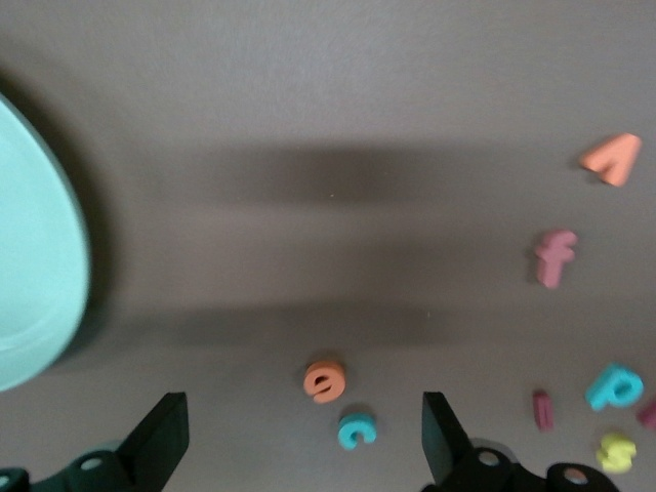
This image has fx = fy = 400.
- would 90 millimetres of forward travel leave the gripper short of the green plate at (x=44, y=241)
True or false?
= false
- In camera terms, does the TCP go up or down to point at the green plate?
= up
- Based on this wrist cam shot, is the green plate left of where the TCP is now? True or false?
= true
